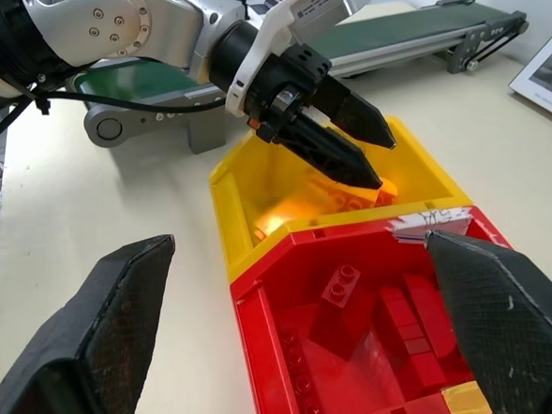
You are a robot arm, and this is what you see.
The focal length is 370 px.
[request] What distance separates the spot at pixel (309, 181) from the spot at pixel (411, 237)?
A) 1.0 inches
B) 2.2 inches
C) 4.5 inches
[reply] C
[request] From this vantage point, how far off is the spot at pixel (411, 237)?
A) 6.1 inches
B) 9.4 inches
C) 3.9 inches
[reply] B
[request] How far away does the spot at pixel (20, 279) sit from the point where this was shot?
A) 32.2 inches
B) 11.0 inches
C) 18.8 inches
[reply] B
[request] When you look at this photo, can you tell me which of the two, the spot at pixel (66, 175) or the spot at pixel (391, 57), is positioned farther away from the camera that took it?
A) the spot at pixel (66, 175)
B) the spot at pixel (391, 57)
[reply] B
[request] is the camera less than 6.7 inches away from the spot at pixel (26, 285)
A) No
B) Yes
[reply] A
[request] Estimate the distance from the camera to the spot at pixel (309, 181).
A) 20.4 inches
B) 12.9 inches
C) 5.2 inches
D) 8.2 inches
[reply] B
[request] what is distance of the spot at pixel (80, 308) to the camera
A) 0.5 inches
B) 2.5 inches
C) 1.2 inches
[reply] B
